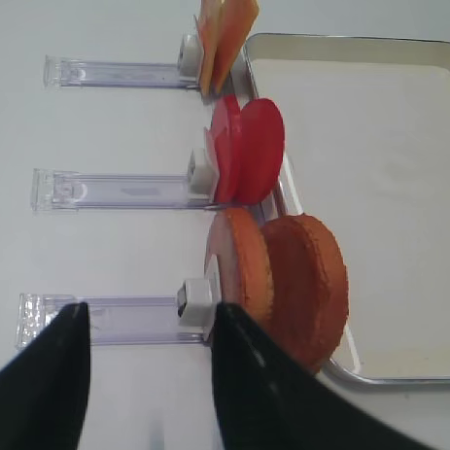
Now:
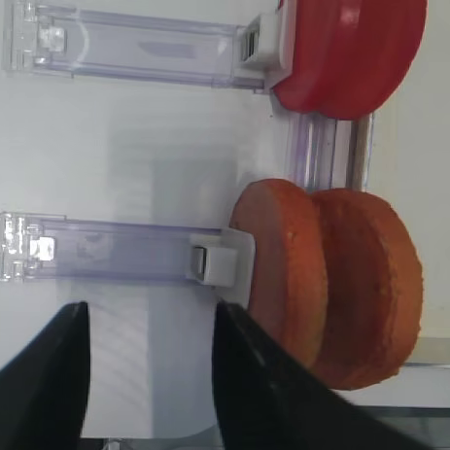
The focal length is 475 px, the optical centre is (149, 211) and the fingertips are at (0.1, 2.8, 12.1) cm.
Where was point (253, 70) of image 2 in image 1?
[200, 193]
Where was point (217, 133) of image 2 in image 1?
[183, 235]
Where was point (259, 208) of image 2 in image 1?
[215, 234]
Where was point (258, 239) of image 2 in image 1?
[219, 257]
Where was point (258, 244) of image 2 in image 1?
[219, 260]
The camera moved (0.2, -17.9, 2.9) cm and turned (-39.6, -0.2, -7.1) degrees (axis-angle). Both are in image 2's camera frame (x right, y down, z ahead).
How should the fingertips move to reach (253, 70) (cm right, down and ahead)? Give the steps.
Match in image 1: (200, 193)
Lens distortion: small
Without the rotation = (200, 193) rotated by (39.6, 0.2, 7.1) degrees = (247, -202)
Shift in y = -202 − 70 = -272 px
Pixels from centre = -202 − 211 = -413 px
Depth = (focal length × move down − pixels from centre × move ahead) ÷ shift = (475 × (-17.9) − (-413) × 2.9) ÷ (-272) = (-8502.5 − (-1197.7)) ÷ (-272) = -7304.8 ÷ (-272) = 26.9 cm
Right of the camera = (x − centre x) × depth ÷ focal length = (253 − 149) × 26.9 ÷ 475 = 5.9 cm
Down from the camera = (y − centre y) × depth ÷ focal length = (70 − 211) × 26.9 ÷ 475 = -8.0 cm
Offset = (right, down, depth) − fingertips = (5.9, -8.0, 26.9) − (0.1, 2.8, 12.1) = (5.8, -10.8, 14.8) cm
Between the fingers? no
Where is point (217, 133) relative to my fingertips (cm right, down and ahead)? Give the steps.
Match in image 1: (183, 235)
Lens distortion: small
Without the rotation = (183, 235) rotated by (39.6, 0.2, 7.1) degrees = (214, -136)
Shift in y = -136 − 133 = -269 px
Pixels from centre = -136 − 211 = -347 px
Depth = (focal length × move down − pixels from centre × move ahead) ÷ shift = (475 × (-17.9) − (-347) × 2.9) ÷ (-269) = (-8502.5 − (-1006.3)) ÷ (-269) = -7496.2 ÷ (-269) = 27.9 cm
Right of the camera = (x − centre x) × depth ÷ focal length = (217 − 149) × 27.9 ÷ 475 = 4.0 cm
Down from the camera = (y − centre y) × depth ÷ focal length = (133 − 211) × 27.9 ÷ 475 = -4.6 cm
Offset = (right, down, depth) − fingertips = (4.0, -4.6, 27.9) − (0.1, 2.8, 12.1) = (3.9, -7.4, 15.8) cm
Between the fingers? no
